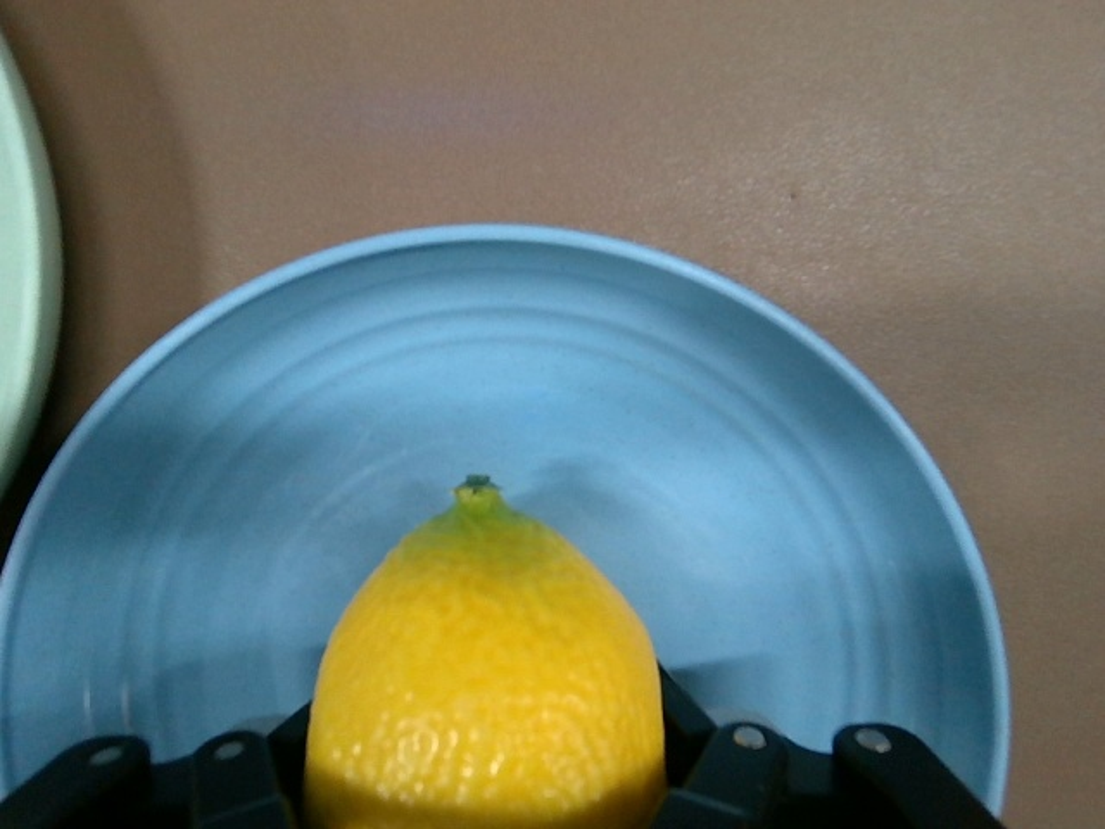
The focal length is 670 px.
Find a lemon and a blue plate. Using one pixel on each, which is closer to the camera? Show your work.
Lemon: at (487, 683), depth ≈ 9.3 cm
Blue plate: at (812, 503), depth ≈ 13.6 cm
Depths: 9.3 < 13.6
Closer: lemon
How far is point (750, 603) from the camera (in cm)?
14.4
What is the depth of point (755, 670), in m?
0.145
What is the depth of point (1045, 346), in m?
0.147
